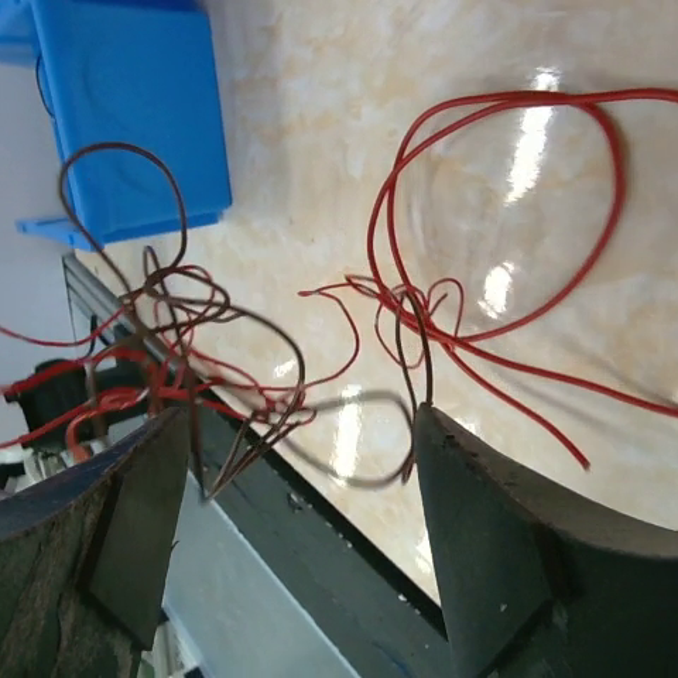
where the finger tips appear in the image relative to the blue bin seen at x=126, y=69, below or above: Below
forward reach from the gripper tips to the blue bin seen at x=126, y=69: 26.4 centimeters
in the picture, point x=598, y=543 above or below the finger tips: Below
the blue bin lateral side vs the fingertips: Left
